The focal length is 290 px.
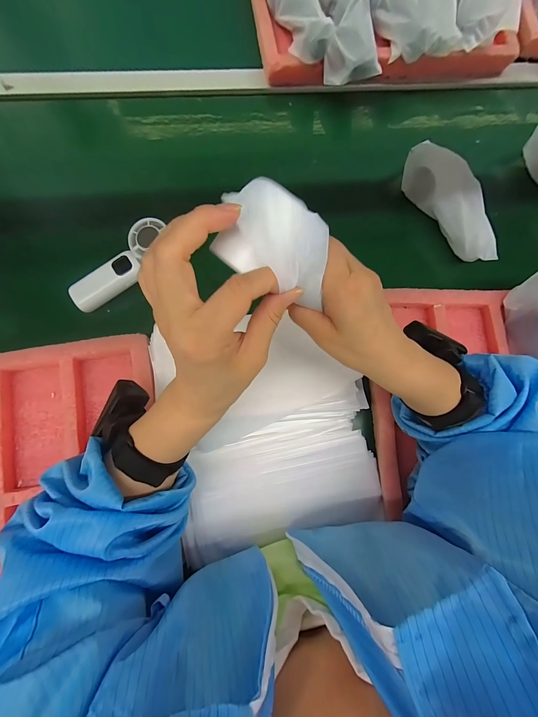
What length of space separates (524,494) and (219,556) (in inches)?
11.94

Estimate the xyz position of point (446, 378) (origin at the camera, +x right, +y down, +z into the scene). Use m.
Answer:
(0.170, 0.019, 0.276)

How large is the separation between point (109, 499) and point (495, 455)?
1.048 ft

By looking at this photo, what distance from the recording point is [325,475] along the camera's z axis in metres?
0.373

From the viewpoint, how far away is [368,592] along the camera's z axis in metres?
0.211

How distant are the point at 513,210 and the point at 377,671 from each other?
655 millimetres

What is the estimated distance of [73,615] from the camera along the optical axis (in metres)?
0.203

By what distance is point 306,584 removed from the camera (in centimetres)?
25.2

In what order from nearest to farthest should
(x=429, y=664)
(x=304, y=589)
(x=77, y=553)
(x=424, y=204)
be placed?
1. (x=429, y=664)
2. (x=77, y=553)
3. (x=304, y=589)
4. (x=424, y=204)

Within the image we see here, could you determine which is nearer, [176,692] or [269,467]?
[176,692]

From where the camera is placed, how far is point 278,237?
17.5cm

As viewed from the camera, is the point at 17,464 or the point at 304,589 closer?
the point at 304,589

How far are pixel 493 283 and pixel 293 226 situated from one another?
54.6 cm

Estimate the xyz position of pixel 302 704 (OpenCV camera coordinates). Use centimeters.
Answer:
(1.9, 20.0, 16.6)

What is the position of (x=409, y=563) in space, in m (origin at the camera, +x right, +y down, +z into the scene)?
(0.107, 0.156, 0.219)

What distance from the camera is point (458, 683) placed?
139 mm

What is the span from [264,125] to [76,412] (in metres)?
0.509

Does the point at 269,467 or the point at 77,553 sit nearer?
the point at 77,553

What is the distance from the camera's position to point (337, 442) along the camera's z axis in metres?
0.374

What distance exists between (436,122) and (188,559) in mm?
756

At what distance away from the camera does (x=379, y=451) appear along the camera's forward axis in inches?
14.37

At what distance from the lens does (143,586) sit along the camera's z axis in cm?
24.5

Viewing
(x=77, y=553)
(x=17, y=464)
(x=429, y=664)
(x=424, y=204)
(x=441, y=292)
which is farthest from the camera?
(x=424, y=204)
